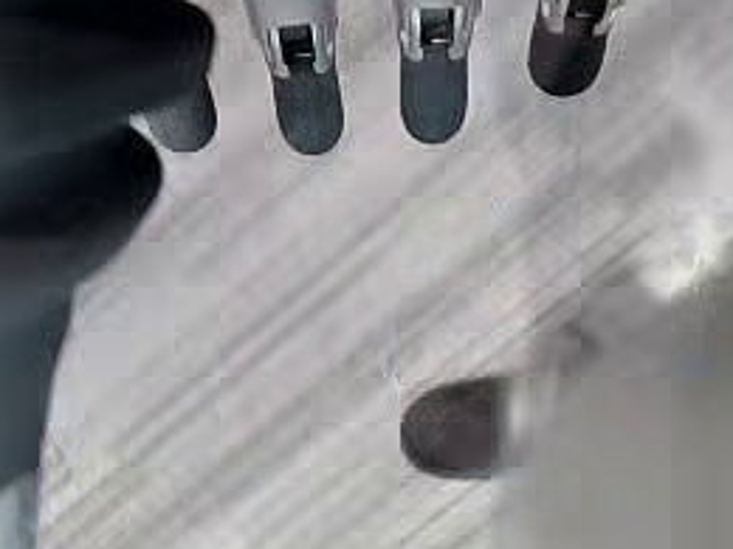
Query: From the camera's point of view, which is nearer: pixel (26, 409) or pixel (269, 198)?
Result: pixel (26, 409)
Query: Quick one: depth of pixel (717, 12)? I need it in cm. Number only.
Result: 55.8
Query: What distance separates pixel (210, 516) from the camera? I need it in cm. Number only.
Result: 72.0
Query: the depth at pixel (441, 356)? I need it in cm. Number only.
Result: 63.6
Query: What's the camera's distance to pixel (689, 130)? I need it in cm. Number only.
Result: 57.1
Query: What is the distance between the camera and pixel (319, 485)? I need it in cm. Number only.
Result: 68.3
Query: Find the distance between pixel (26, 409) and pixel (210, 516). I need it in cm. Number only.
Result: 68.0
Query: how far pixel (269, 198) from pixel (319, 485)
I need it in cm. Number only.
Result: 21.9
